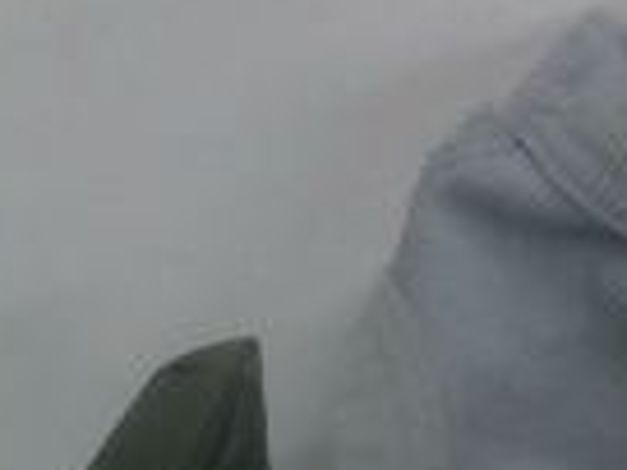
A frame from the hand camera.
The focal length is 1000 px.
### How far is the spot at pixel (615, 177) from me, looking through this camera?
11.2 cm

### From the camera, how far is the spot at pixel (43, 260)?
14.2 cm

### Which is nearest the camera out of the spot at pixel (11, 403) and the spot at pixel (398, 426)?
the spot at pixel (398, 426)

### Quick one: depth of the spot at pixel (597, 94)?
11.9 cm

